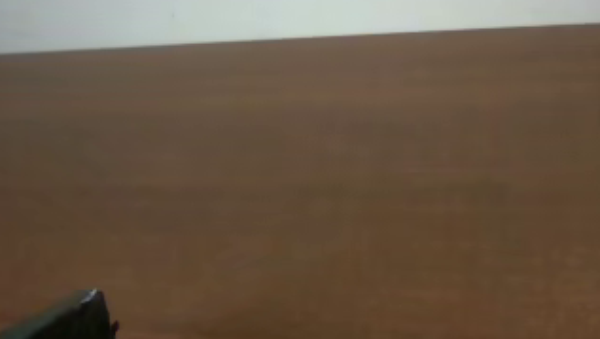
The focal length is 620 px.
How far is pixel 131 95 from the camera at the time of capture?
604 mm

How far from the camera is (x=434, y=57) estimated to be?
555 mm

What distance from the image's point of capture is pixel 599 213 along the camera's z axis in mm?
348

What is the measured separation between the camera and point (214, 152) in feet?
1.610

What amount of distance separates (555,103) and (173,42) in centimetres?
42.4

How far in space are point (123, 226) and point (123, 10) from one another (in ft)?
1.102

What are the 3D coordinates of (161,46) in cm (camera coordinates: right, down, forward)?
(-14.9, -13.6, 69.4)

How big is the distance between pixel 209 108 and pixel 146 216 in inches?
5.69

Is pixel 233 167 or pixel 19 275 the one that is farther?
pixel 233 167

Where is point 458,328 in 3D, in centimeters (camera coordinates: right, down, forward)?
(7.9, 7.9, 30.6)

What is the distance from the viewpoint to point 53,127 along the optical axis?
1.891 feet

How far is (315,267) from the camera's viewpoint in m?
0.364

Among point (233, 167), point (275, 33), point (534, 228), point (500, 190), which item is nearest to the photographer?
point (534, 228)

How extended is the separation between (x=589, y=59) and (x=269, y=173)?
29.2 centimetres

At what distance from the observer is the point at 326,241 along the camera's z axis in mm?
380

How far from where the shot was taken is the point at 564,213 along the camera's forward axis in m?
0.354

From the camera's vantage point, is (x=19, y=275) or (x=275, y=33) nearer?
(x=19, y=275)

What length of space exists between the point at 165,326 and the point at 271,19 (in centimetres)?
38.3

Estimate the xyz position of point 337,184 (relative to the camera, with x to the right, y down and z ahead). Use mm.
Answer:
(27, 10, 424)

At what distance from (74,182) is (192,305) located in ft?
0.599

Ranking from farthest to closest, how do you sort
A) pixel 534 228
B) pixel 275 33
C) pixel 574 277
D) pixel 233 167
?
pixel 275 33 → pixel 233 167 → pixel 534 228 → pixel 574 277

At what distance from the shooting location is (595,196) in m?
0.361
